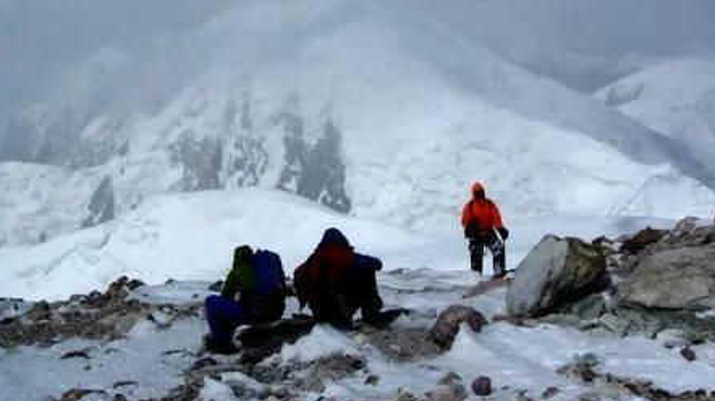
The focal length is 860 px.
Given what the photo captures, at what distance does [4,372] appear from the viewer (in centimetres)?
881

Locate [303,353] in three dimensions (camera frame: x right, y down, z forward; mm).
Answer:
(-583, 1629, 9143)

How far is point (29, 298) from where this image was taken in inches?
1454

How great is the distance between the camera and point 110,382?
8.59m

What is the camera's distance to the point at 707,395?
721 centimetres

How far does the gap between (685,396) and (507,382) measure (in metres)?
1.57

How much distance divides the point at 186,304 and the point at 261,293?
11.2 ft

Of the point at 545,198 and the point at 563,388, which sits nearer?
the point at 563,388

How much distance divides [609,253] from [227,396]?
7562mm

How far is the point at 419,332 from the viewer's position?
10.1 m

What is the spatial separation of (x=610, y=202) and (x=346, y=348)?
6856 cm

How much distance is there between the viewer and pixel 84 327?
11.4 metres

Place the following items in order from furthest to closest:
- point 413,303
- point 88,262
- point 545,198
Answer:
point 545,198 > point 88,262 > point 413,303

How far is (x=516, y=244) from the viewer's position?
79.0 feet

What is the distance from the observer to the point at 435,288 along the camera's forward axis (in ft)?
45.3

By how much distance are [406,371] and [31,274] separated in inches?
1366

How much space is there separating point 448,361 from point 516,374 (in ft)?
3.03

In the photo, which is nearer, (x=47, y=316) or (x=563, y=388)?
(x=563, y=388)

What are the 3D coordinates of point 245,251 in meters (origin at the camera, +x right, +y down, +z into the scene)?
(-1.33, 0.60, 10.09)

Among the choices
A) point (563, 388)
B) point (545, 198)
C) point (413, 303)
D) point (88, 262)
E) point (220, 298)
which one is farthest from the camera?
point (545, 198)

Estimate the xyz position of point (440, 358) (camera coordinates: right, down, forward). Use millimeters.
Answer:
(863, 1647, 9027)

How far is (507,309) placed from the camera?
1057 centimetres
